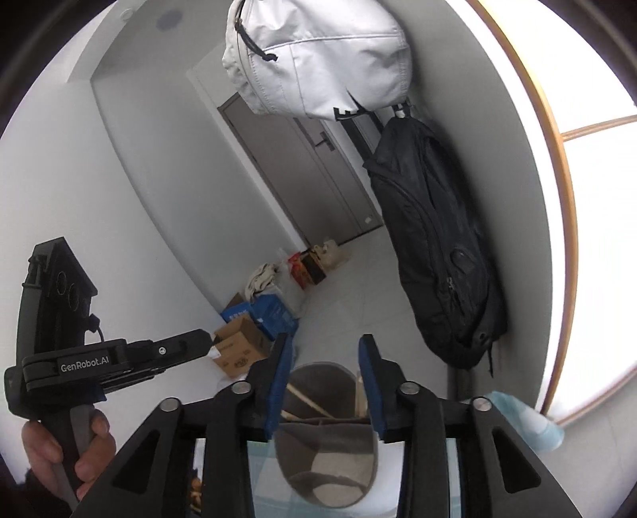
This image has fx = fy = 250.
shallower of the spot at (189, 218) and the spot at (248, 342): The spot at (248, 342).
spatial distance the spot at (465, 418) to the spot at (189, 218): 5.6ft.
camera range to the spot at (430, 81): 0.6ft.
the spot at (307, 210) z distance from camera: 8.0ft.
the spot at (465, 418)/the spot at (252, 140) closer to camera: The spot at (465, 418).
